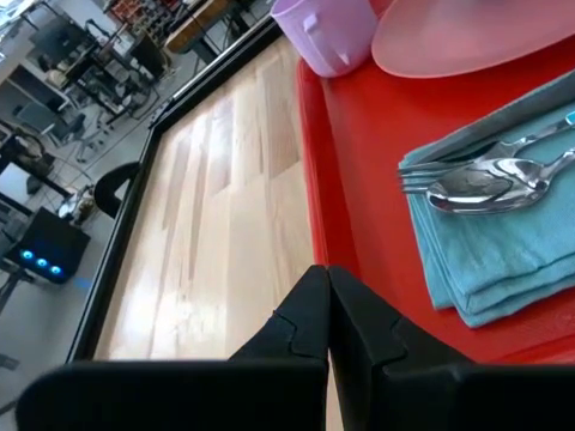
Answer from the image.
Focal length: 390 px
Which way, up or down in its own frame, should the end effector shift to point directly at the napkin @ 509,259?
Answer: down
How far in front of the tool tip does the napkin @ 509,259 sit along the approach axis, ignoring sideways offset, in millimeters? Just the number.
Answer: 62
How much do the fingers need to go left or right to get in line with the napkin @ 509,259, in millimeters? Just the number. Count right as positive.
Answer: +86
